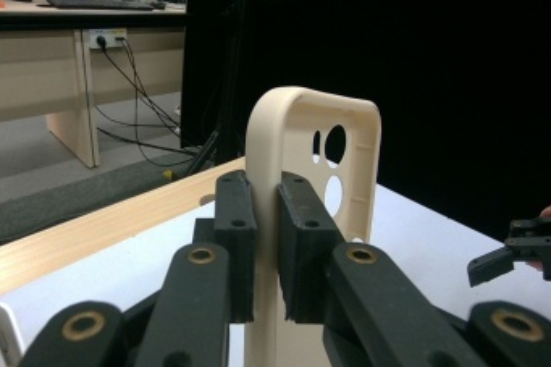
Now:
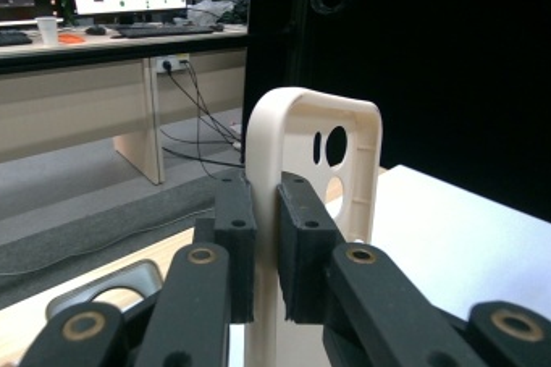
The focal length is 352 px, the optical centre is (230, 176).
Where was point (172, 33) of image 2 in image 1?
[108, 6]
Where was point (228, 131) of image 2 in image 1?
[167, 115]
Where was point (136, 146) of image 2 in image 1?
[69, 126]
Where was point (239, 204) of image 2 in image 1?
on the gripper
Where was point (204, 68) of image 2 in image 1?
[141, 48]
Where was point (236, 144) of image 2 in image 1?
[177, 129]
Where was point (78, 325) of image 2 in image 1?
on the gripper
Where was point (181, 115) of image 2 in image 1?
[117, 96]
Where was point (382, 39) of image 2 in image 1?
[317, 29]
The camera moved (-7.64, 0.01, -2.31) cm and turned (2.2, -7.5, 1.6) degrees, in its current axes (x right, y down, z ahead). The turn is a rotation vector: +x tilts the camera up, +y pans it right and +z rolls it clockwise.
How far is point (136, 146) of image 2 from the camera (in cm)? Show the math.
Same point in image 1: (69, 126)
Lens distortion: small
With the camera's turn undone = (69, 126) rotated by (-2.2, 7.5, -1.6) degrees = (121, 145)
Parallax in x = 121 - 136 = -15 px
Pixels from centre = 121 - 230 = -109 px
Depth = (focal length * move right - pixels from centre * move ahead) / parallax = (352 * (-7.64) - (-109) * (-2.31)) / (-15) = (-2689.28 - 251.79) / (-15) = -2941.07 / (-15) = 196.1 cm
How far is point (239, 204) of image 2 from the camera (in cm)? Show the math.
Same point in image 1: it moves with the camera, so can't triangulate
Depth ~ 9.1 cm
